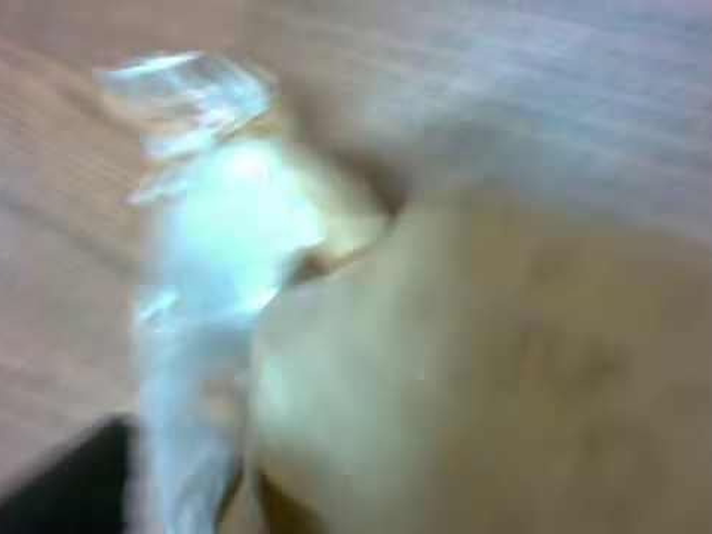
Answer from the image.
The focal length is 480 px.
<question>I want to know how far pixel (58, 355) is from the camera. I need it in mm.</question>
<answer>Looks like 255 millimeters.</answer>
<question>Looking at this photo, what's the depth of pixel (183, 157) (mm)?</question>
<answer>It's roughly 213 millimeters from the lens.</answer>
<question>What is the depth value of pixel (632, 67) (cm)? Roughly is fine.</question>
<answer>That's 17 centimeters.</answer>
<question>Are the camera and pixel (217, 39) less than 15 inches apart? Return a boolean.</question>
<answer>True</answer>
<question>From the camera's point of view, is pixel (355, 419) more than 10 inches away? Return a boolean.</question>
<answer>False</answer>
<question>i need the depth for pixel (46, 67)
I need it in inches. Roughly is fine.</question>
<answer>9 inches.</answer>
